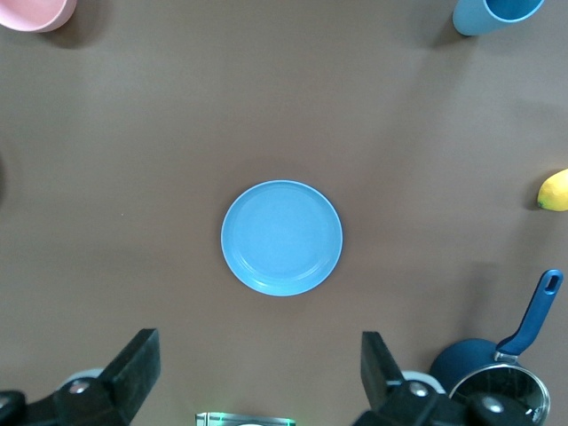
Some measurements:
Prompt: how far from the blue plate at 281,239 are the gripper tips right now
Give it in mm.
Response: Approximately 419 mm.

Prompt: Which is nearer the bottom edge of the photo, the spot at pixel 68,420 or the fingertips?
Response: The spot at pixel 68,420.

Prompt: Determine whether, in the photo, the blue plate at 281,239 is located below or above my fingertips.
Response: Above.

